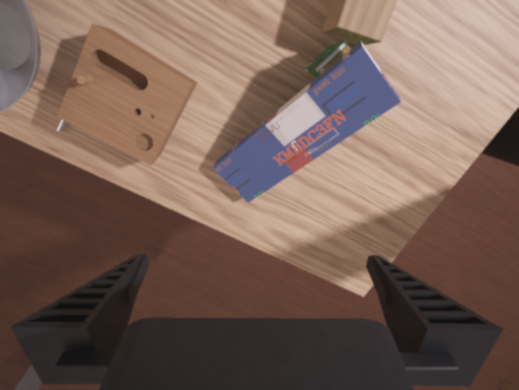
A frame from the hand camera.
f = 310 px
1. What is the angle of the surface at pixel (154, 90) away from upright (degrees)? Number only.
90
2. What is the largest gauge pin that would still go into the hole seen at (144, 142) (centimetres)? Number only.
2
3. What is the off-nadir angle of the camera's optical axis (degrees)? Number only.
22
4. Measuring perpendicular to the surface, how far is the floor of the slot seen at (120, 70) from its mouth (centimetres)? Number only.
2
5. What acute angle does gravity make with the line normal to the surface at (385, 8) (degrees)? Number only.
0
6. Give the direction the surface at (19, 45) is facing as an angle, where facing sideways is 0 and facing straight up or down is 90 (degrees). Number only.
90
